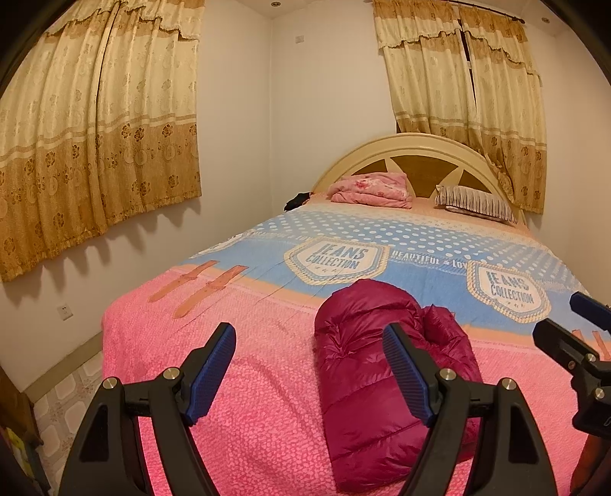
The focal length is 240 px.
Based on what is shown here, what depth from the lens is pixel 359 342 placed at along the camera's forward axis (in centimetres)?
29.9

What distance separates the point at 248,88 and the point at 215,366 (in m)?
2.30

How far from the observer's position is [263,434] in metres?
0.23

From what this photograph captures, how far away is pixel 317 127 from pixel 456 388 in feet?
7.35

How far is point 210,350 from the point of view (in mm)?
86

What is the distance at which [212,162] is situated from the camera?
62.07 inches

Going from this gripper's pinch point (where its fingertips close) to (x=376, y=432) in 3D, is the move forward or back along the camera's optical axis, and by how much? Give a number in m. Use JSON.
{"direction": "forward", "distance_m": 0.048}

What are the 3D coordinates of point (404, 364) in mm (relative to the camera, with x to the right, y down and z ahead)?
(39, 41, 82)

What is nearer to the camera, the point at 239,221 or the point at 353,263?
the point at 353,263

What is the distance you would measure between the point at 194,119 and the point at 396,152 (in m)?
1.54

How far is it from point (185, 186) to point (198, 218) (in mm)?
297

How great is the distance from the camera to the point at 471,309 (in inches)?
18.11

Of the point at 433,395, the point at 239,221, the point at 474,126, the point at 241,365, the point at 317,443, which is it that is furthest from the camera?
the point at 239,221

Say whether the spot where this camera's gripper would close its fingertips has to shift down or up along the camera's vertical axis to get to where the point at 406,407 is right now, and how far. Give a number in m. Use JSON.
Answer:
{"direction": "down", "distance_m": 0.112}

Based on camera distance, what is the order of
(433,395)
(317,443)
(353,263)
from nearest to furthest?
(433,395)
(317,443)
(353,263)

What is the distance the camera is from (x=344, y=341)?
12.42 inches

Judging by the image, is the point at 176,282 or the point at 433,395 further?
the point at 176,282

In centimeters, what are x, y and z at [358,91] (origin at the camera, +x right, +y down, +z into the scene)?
(43.8, -148.1, 160.1)

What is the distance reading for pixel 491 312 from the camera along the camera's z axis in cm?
43.6

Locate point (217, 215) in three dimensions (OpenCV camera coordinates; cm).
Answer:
(-73.0, -37.8, 177.1)

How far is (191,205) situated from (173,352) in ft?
4.70

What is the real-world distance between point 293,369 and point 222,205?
1.73 meters

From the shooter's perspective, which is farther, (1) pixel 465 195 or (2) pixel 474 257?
(1) pixel 465 195

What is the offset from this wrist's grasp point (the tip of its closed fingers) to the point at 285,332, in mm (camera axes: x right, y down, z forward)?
(-43, 98, 303)

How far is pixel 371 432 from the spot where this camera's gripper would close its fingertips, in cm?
15.7

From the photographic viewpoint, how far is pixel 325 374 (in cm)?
28.2

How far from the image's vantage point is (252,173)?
6.626 ft
